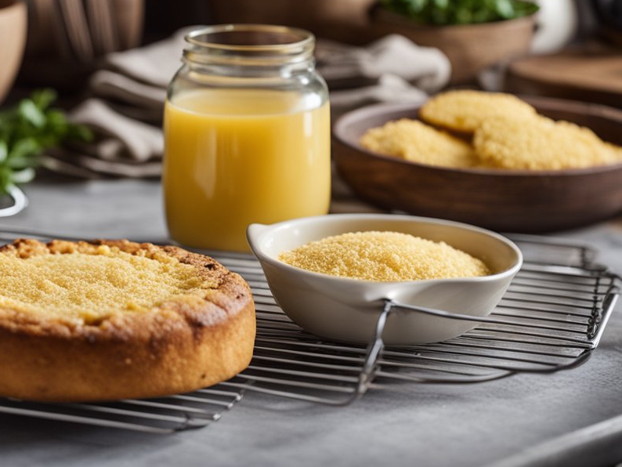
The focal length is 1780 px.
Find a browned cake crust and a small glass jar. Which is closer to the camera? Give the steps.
Browned cake crust: at (79, 345), depth: about 76.0 cm
Small glass jar: at (245, 133), depth: about 96.0 cm
Compare the depths: 76.0 < 96.0
Closer: browned cake crust
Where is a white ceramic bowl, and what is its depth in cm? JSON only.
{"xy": [366, 298], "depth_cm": 81.2}
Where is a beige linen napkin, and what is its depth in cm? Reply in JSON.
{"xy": [159, 62], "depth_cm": 123.9}
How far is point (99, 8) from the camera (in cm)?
132.8
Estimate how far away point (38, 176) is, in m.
1.157
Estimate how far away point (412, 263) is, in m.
0.846
